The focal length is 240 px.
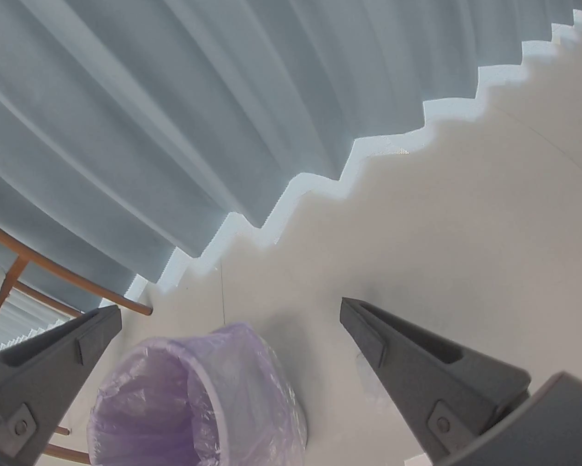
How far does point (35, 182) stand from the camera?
12.83 inches

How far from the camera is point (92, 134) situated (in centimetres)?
32.5

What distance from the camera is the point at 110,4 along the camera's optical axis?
19.4 cm

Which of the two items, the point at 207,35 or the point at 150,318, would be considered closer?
the point at 207,35

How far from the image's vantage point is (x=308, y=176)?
1.997ft

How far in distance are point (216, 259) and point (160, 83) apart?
1.474 ft

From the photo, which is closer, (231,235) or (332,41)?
(332,41)

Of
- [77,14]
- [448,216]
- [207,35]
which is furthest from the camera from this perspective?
[448,216]

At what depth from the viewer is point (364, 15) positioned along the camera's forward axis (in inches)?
12.40

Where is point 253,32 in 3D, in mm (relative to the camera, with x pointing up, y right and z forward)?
(315, -44, 298)

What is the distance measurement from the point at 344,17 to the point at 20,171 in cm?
72.5

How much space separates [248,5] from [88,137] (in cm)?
37.9

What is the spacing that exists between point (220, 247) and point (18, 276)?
52.3 cm

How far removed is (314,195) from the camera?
1.908 feet

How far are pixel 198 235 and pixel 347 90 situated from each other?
1.585ft

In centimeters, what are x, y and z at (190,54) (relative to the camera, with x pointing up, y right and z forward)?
(30.7, -16.1, 31.5)

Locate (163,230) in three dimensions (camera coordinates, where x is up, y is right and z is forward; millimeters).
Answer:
(-1, -294, 508)

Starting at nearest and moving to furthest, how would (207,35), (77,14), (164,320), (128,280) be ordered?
1. (77,14)
2. (207,35)
3. (164,320)
4. (128,280)

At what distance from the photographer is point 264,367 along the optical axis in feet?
1.113

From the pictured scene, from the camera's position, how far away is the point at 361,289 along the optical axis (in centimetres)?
42.4

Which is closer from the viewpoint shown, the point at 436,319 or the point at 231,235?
the point at 436,319

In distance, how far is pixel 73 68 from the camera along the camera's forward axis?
0.252 meters

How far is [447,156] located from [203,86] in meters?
0.527
